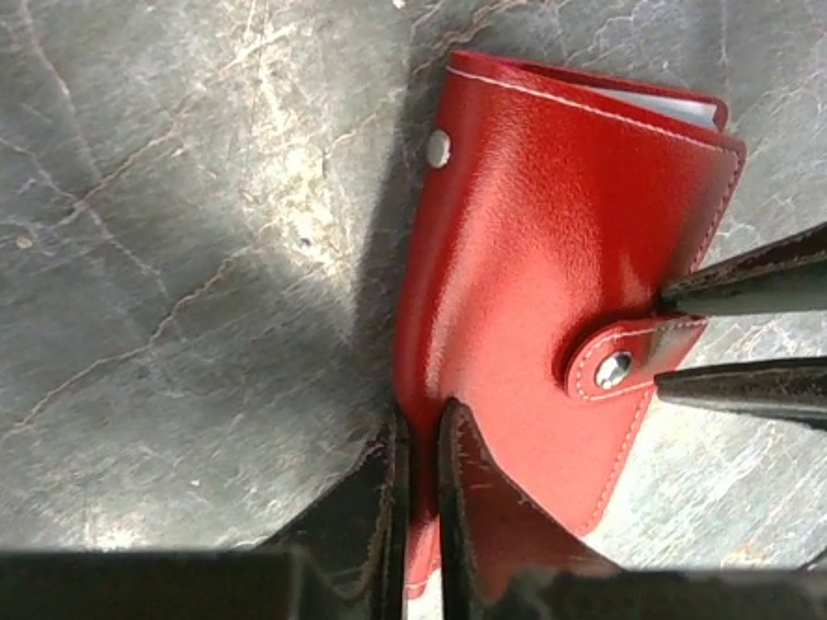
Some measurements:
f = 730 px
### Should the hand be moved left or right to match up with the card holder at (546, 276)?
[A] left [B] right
[B] right

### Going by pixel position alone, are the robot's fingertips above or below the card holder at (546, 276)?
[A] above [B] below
[B] below

